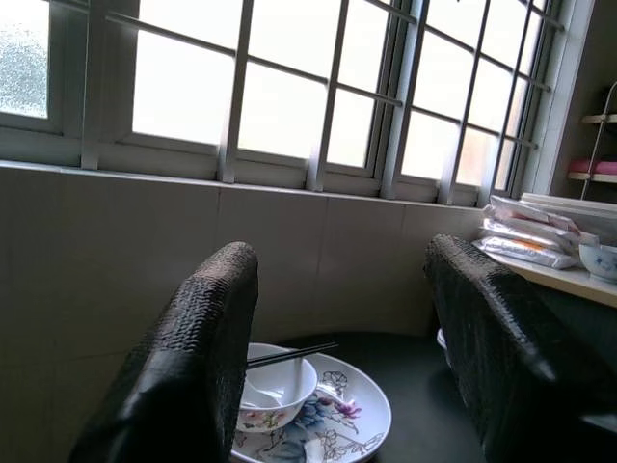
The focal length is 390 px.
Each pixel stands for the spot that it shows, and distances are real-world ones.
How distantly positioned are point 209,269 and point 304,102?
681 mm

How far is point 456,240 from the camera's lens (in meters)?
0.10

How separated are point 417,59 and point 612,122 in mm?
714

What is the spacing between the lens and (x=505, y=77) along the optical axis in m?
1.07

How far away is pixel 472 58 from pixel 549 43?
0.39 meters

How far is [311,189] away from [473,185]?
1.884 ft

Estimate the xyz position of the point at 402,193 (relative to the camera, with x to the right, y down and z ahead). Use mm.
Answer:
(223, -78, 919)

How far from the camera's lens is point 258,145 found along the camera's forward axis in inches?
26.86

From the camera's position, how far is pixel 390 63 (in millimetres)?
844

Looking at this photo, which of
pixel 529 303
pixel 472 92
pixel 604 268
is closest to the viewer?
pixel 529 303

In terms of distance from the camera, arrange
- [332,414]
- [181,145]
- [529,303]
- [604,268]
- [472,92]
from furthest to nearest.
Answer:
[472,92], [604,268], [181,145], [332,414], [529,303]

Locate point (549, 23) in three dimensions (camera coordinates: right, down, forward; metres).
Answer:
(0.691, -0.581, 1.110)

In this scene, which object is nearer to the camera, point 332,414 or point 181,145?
point 332,414

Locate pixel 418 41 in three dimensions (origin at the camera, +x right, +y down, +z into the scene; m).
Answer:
(0.239, -0.397, 0.835)

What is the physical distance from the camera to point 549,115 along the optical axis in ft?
3.85

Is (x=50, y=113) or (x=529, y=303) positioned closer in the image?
(x=529, y=303)

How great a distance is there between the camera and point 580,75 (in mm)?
1135

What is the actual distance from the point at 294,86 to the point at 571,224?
25.09 inches

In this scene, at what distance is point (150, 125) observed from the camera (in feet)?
1.88

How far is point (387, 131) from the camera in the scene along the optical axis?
2.830ft

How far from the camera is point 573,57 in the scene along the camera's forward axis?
1128mm

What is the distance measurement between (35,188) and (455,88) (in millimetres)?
904
